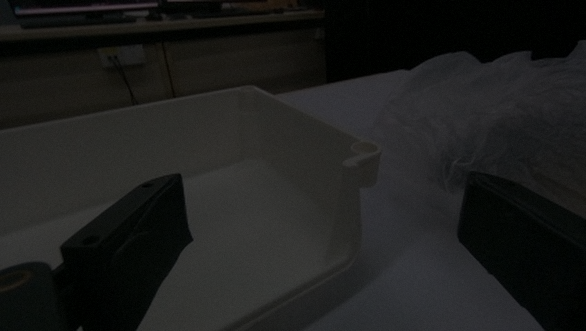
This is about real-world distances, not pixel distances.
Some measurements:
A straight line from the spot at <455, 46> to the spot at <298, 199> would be 1.29 meters long.
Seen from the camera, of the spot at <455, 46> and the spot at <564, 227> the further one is the spot at <455, 46>.
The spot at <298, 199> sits 0.28 meters from the camera.
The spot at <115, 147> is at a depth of 0.27 meters.
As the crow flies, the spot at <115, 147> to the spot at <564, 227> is 0.30 meters.
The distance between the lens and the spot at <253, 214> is 0.26 meters.
